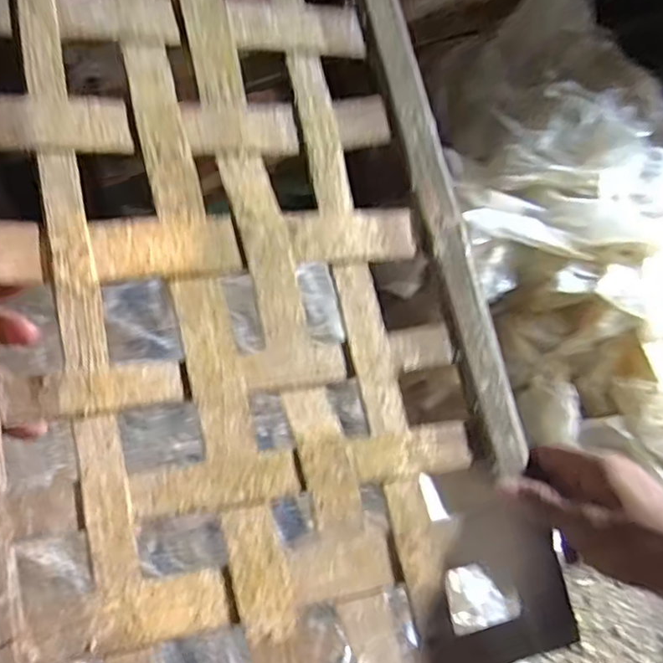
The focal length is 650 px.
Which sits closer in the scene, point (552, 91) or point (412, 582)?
point (412, 582)

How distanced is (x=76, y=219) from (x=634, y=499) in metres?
0.344

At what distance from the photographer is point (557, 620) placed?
1.176 feet

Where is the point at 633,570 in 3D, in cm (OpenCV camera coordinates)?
(16.3, 12.9, 33.1)

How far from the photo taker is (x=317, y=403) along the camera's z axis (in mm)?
382

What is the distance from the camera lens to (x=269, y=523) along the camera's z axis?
342 millimetres

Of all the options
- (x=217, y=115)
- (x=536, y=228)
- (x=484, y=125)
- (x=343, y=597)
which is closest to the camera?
(x=343, y=597)

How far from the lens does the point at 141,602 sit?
0.306 metres

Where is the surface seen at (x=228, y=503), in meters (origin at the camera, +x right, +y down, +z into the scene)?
(-0.056, 0.094, 0.339)

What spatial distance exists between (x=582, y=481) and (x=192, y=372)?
234 millimetres

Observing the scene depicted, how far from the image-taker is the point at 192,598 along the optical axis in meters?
0.316

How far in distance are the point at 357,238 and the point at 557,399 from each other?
21.40 inches

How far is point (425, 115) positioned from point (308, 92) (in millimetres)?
83

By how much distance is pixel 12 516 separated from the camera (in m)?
0.304

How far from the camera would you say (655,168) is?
1013 mm

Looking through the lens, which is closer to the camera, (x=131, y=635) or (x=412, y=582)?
(x=131, y=635)

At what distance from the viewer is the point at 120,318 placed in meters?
0.666

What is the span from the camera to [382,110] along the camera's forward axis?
0.483m

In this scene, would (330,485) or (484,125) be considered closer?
(330,485)

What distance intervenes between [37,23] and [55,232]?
0.134m

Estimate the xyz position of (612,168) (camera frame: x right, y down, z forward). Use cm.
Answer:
(37.9, -20.9, 93.0)

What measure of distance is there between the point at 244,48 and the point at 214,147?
8.1 centimetres

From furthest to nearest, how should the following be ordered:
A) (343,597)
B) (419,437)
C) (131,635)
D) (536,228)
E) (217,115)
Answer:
1. (536,228)
2. (217,115)
3. (419,437)
4. (343,597)
5. (131,635)
